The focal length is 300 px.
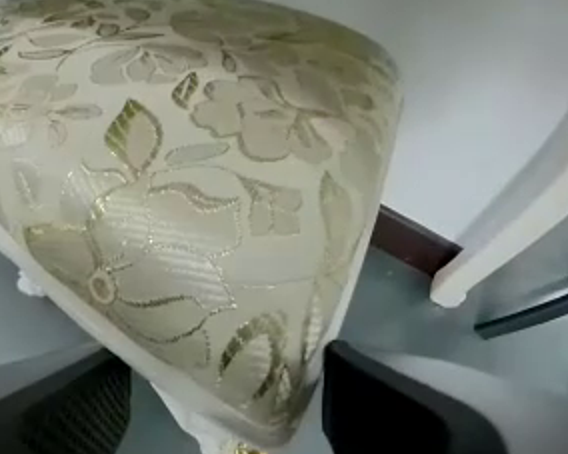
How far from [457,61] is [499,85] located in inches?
3.03

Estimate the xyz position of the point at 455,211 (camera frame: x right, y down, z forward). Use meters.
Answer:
(0.342, -0.026, 0.578)

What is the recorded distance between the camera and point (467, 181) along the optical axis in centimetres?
52.7

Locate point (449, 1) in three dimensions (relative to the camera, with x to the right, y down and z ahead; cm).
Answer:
(24.5, -30.6, 33.9)

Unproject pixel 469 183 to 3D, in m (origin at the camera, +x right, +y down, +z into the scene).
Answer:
(0.346, -0.074, 0.528)

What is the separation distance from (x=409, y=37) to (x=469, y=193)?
1.007 ft

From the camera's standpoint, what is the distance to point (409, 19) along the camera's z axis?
37.5 cm

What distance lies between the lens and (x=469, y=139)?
0.473 metres

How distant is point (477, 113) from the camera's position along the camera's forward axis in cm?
43.9

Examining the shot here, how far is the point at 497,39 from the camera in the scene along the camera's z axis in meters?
0.351

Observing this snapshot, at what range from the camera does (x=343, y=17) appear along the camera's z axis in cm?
39.9

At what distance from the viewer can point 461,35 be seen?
1.203ft

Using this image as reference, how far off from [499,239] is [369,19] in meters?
0.417

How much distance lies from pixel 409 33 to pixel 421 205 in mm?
328

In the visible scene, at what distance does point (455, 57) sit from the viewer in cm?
39.2

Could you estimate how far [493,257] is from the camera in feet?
1.651

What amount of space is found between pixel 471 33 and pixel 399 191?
31.3cm
